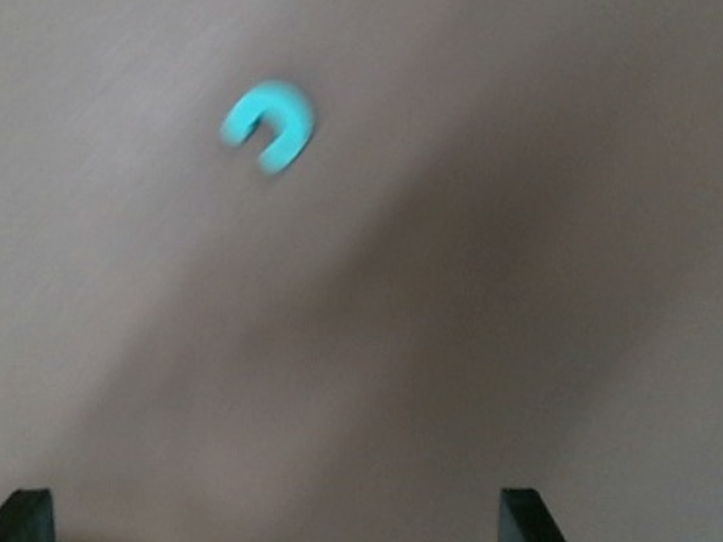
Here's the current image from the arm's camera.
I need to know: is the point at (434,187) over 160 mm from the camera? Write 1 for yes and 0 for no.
1

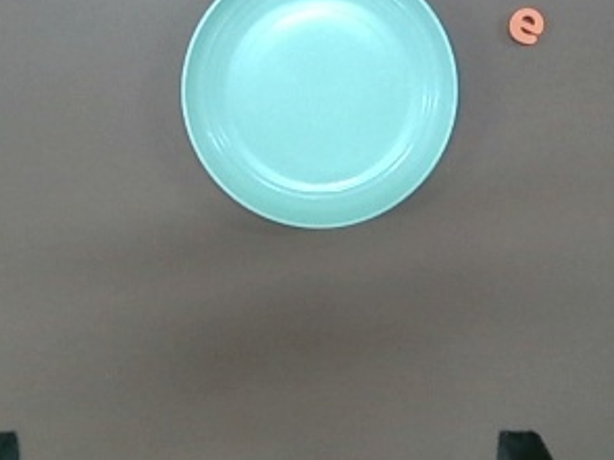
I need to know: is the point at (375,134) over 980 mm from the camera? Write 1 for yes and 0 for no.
0

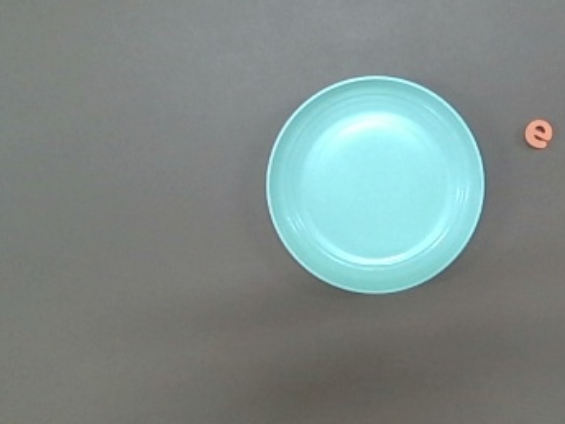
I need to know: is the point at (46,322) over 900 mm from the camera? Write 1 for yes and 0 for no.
0

